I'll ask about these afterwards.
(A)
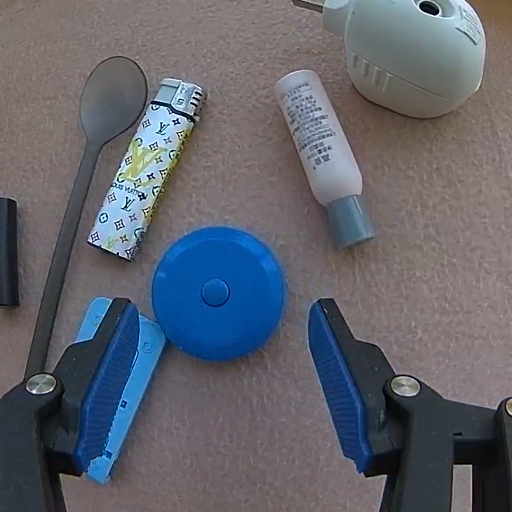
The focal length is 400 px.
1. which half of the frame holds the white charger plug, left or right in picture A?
right
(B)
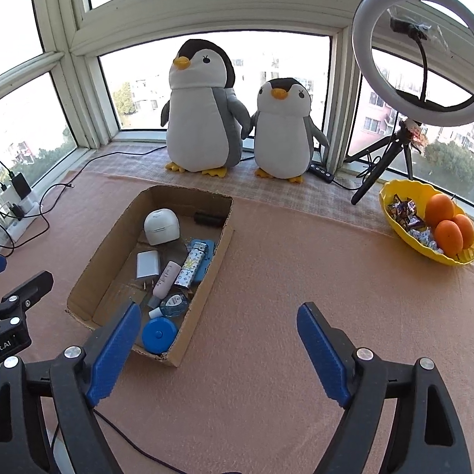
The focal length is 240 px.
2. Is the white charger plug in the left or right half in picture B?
left
